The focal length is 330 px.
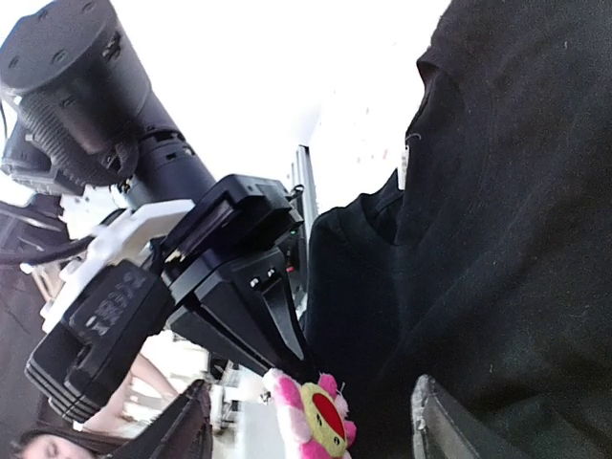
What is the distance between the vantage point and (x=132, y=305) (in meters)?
0.083

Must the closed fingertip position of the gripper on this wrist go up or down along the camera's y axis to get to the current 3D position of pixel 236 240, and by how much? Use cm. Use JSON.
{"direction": "up", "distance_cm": 4.7}

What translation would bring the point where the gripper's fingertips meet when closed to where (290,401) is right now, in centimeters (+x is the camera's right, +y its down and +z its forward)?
(-0.8, 1.9, 2.9)

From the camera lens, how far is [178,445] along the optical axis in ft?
0.214

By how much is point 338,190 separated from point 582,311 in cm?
29.7

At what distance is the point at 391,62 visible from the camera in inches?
11.64

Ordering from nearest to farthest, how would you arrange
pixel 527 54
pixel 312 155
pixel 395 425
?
pixel 527 54
pixel 395 425
pixel 312 155

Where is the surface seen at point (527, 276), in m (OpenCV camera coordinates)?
(0.096, 0.021, 0.119)

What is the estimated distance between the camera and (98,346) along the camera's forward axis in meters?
0.065

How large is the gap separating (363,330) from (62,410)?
190 millimetres

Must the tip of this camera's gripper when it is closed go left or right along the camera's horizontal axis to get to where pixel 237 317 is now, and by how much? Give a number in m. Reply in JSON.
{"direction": "left", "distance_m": 0.033}

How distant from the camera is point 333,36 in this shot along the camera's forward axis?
46.0cm

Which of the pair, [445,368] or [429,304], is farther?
[429,304]

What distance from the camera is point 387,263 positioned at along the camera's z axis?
0.222 metres

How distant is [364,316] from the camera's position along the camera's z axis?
0.725ft

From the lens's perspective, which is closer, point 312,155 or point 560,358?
point 560,358

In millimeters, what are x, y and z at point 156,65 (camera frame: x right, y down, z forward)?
(-260, -280, 473)

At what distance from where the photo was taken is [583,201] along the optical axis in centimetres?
9.7

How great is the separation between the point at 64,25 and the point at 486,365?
23.1cm

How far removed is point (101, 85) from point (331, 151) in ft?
1.130

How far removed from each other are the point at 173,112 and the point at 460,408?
60.6 cm

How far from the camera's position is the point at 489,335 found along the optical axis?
13.3cm

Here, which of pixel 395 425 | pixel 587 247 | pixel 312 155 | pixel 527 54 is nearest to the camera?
pixel 587 247

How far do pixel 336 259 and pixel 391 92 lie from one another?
169mm

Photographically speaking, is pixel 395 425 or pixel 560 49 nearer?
pixel 560 49

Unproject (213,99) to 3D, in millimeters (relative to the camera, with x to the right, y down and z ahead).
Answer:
(-165, -225, 528)

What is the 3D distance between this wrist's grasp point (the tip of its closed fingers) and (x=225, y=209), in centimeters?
8.2
